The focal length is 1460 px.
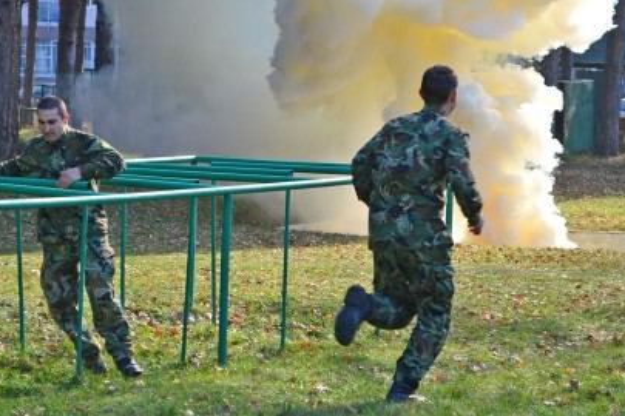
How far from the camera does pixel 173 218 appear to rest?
20927 millimetres

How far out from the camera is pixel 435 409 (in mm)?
8407

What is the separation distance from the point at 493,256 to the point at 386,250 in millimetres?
9085

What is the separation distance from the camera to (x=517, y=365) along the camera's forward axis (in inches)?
408

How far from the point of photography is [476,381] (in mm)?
9538

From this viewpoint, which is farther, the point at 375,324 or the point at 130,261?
the point at 130,261

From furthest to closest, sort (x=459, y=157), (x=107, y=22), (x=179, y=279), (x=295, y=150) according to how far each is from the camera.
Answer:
(x=107, y=22)
(x=295, y=150)
(x=179, y=279)
(x=459, y=157)

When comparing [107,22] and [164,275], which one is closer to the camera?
[164,275]

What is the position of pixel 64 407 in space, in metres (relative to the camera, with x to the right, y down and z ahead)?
(-1.42, 1.15, 8.35)

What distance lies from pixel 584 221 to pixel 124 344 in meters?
15.3

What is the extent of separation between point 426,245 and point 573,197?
19753mm

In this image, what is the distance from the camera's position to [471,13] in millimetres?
19354

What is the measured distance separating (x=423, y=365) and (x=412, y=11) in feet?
38.3

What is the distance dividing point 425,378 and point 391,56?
11.6 meters

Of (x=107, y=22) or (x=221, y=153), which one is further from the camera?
(x=107, y=22)

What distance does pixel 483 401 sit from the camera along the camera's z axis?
347 inches

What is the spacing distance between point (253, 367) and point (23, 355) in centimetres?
161

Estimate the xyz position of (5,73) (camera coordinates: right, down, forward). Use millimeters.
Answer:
(-5029, -2211, 23739)

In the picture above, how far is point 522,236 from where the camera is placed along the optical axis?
20013 mm

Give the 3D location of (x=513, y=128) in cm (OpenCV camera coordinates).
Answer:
(269, -107, 1973)

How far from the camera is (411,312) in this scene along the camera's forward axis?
8.58 meters

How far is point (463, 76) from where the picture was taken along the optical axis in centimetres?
1985

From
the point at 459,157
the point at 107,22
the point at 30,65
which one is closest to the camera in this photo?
the point at 459,157
